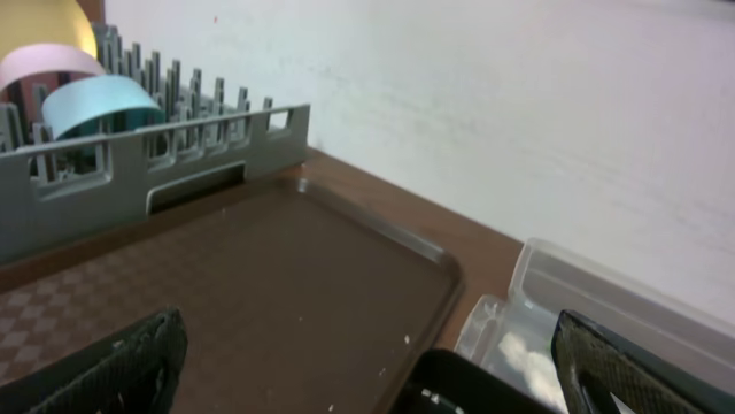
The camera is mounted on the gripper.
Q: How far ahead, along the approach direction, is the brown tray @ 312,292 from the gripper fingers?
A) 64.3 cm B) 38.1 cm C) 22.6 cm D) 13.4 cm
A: C
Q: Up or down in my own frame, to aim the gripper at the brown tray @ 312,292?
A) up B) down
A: B
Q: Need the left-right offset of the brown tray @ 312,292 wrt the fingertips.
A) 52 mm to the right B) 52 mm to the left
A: B
